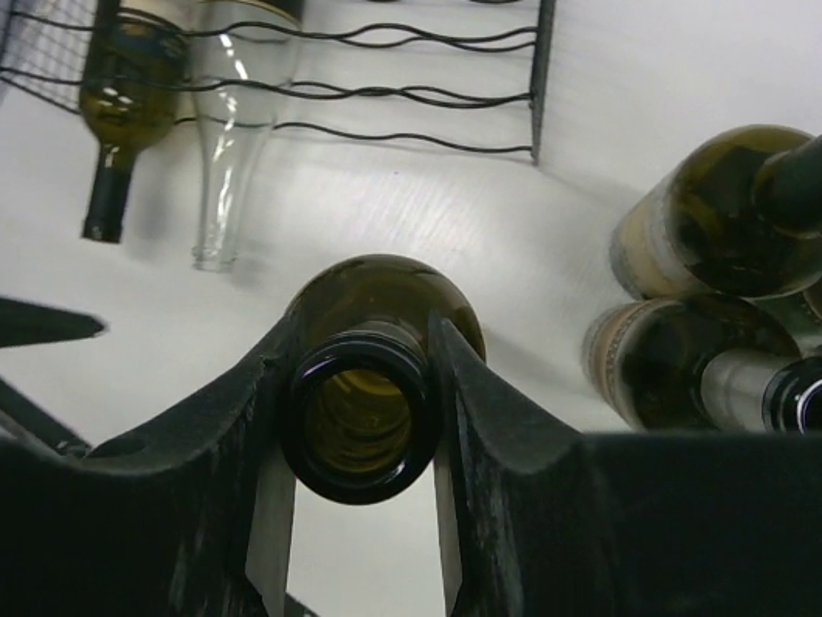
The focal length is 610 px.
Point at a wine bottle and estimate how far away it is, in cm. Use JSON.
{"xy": [756, 217], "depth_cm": 22.8}
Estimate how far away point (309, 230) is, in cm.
49.1
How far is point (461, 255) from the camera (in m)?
0.46
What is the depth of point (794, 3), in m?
0.44
